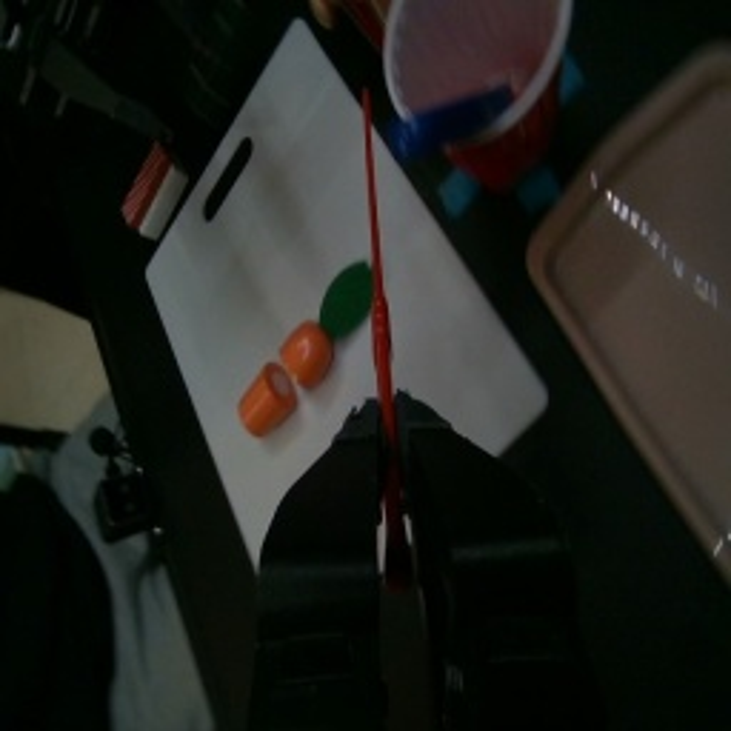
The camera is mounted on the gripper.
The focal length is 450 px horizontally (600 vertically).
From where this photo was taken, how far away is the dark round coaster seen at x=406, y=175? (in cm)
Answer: I don't see a dark round coaster.
Depth of the beige tray from the viewer? (in cm)
Answer: 25.5 cm
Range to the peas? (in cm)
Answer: The camera can't see the peas from here.
Point to the cutting board.
Answer: x=272, y=218
What's the straight distance from the spot at x=592, y=515 over to the spot at x=501, y=369? (in cm)
Answer: 8.5 cm
How far does the camera sit from the cup? (in cm)
Answer: 28.4 cm
